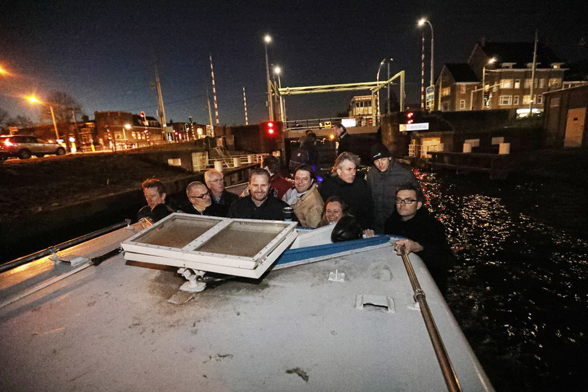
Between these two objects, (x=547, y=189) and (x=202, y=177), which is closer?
(x=547, y=189)

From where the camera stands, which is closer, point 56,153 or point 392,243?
point 392,243

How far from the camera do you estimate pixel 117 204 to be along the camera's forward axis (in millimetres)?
12211

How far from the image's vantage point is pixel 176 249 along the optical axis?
6.63 feet

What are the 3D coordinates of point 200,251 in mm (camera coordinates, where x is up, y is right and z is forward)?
(-403, -677, 1960)

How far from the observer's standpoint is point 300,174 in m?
3.83

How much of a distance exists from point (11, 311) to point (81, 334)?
2.73 feet

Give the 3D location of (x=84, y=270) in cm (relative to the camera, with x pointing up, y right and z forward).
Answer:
(-76, -213, 277)

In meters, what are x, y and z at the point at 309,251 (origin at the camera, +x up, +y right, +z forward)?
(-0.56, 0.15, 2.72)

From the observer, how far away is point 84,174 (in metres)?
15.7

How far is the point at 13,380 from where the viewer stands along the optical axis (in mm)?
1564

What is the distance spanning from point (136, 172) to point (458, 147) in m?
23.8

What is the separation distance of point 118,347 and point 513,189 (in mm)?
15152

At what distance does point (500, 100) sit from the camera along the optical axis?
42.8 m

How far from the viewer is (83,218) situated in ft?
36.0

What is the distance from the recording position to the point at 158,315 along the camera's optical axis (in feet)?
6.62

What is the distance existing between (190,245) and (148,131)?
225 ft

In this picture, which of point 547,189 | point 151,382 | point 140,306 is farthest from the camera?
point 547,189

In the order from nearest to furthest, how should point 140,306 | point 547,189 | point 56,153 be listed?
1. point 140,306
2. point 547,189
3. point 56,153

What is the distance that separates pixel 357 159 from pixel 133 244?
298 centimetres

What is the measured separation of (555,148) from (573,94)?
4.17m

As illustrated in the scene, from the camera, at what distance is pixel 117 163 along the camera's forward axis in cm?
1855

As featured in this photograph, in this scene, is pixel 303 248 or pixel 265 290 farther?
pixel 303 248
